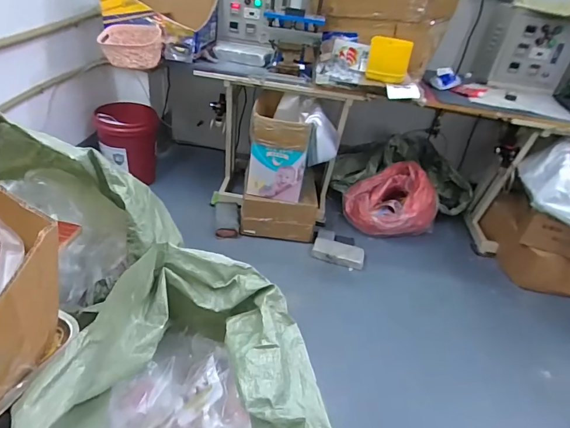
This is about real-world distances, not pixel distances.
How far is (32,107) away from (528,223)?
2034 mm

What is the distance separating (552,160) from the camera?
1.567m

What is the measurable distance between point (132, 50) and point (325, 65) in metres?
0.783

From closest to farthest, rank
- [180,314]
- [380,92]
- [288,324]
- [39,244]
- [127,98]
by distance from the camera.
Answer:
1. [39,244]
2. [288,324]
3. [180,314]
4. [380,92]
5. [127,98]

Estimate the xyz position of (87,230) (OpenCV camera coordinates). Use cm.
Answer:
(-42.1, 3.4, 79.7)

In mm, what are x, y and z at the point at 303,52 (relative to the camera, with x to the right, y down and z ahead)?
(75, -684, 1656)

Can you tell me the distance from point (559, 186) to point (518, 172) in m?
0.207

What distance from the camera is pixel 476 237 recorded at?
1967 millimetres

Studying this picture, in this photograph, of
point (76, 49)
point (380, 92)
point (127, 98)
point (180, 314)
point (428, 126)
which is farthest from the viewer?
point (428, 126)

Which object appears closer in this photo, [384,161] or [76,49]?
[76,49]

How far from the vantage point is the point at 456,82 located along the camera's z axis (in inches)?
68.87

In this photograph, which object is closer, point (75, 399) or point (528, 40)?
point (75, 399)

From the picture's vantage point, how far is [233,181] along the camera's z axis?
213.0 cm

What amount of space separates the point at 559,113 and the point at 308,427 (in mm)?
1879

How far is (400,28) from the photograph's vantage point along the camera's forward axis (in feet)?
4.870

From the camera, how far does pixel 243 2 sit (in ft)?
5.896

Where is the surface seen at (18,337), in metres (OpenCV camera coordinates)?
(-0.286, 0.133, 0.394)

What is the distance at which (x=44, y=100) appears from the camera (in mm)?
1511

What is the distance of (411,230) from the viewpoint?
174.2 centimetres

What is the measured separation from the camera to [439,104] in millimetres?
1776

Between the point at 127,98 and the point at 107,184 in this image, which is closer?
the point at 107,184

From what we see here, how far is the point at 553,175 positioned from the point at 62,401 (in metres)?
1.701

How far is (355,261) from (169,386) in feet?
3.687
